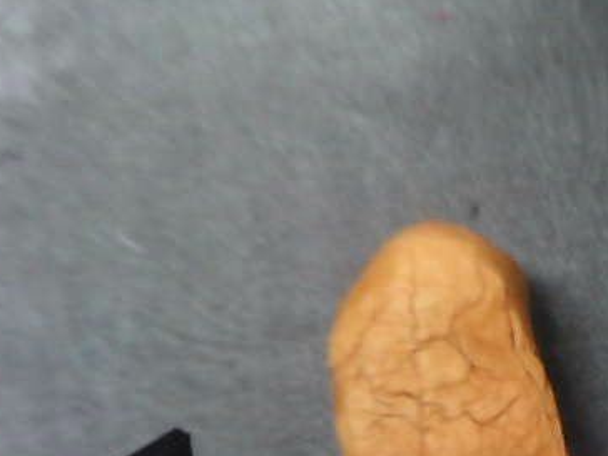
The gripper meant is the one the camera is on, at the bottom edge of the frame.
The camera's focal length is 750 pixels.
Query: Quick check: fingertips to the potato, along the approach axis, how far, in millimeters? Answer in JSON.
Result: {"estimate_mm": 28}
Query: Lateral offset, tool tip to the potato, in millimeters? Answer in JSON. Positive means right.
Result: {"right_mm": 6}
